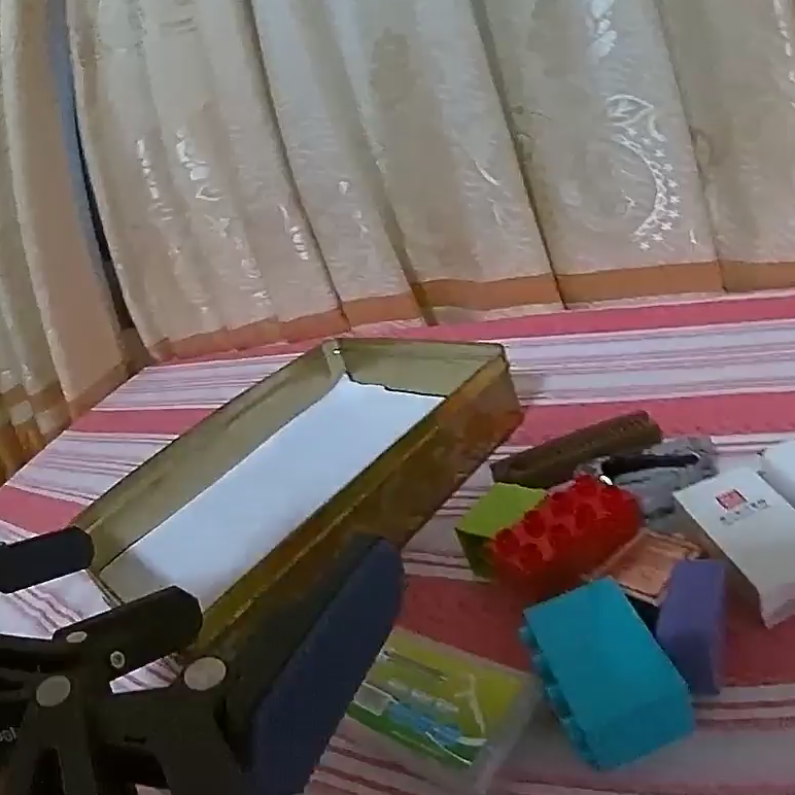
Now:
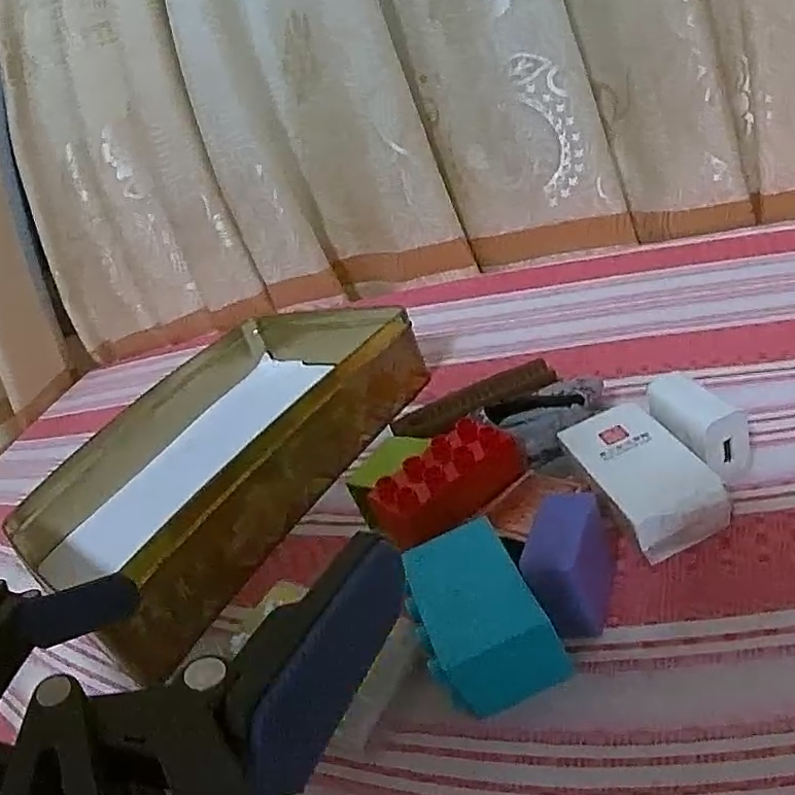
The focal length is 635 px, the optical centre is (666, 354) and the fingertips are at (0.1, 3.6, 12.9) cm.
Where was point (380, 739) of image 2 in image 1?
[500, 789]
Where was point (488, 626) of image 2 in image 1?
[627, 687]
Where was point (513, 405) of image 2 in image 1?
[628, 462]
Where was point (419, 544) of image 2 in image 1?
[543, 599]
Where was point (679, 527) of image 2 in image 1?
out of view
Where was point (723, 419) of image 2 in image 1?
out of view
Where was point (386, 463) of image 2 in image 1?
[503, 515]
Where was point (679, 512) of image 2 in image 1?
out of view
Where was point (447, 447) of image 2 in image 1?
[569, 503]
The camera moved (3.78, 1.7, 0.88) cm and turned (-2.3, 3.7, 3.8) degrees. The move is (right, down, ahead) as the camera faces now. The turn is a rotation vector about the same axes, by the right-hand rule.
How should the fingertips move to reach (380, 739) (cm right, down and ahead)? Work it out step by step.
Same point in image 1: (500, 789)
Lens distortion: too large to triangulate
Estimated depth ≈ 17.5 cm
Right of the camera ≈ -10.0 cm
Down from the camera ≈ 13.5 cm
From the fingertips = (right, down, depth) - fingertips = (-10.0, 13.5, 17.5) - (0.1, 3.6, 12.9) = (-10.1, 9.9, 4.6) cm
Between the fingers? no
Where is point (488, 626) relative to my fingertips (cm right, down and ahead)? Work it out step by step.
Same point in image 1: (627, 687)
Lens distortion: too large to triangulate
Estimated depth ≈ 18.3 cm
Right of the camera ≈ -5.7 cm
Down from the camera ≈ 8.7 cm
From the fingertips = (right, down, depth) - fingertips = (-5.7, 8.7, 18.3) - (0.1, 3.6, 12.9) = (-5.8, 5.1, 5.4) cm
Between the fingers? no
